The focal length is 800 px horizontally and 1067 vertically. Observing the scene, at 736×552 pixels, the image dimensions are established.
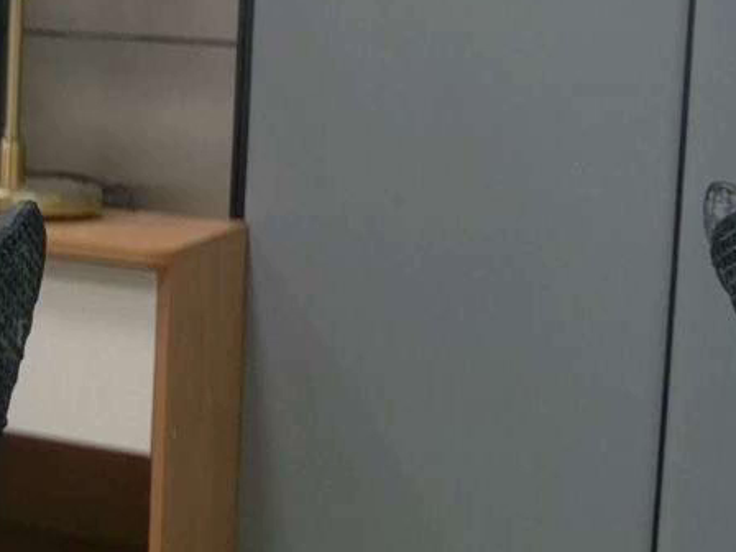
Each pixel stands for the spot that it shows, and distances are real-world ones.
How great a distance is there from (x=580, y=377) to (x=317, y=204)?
0.37 m

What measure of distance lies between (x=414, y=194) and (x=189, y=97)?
322 mm

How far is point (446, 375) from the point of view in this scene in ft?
3.46

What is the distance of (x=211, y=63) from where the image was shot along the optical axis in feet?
3.49

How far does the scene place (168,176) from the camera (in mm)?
1081

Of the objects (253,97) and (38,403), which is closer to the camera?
(38,403)

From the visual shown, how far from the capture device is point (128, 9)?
1.07 meters

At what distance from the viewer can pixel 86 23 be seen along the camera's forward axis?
1.08 metres

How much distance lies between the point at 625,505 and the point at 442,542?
23.0 cm

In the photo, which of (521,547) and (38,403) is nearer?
(38,403)

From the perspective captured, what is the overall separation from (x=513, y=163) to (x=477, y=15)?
150 mm

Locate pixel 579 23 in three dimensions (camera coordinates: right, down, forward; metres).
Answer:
(0.265, -0.240, 1.013)

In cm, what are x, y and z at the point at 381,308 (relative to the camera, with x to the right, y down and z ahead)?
(1.7, 3.0, 106.0)

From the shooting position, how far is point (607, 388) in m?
1.03

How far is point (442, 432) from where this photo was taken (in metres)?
1.06

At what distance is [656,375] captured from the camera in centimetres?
102.4

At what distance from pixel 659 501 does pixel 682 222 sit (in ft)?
0.86

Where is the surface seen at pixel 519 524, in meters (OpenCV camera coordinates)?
(0.192, 0.236, 1.055)

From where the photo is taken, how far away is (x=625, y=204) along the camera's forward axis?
3.337ft

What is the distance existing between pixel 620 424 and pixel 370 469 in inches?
12.52
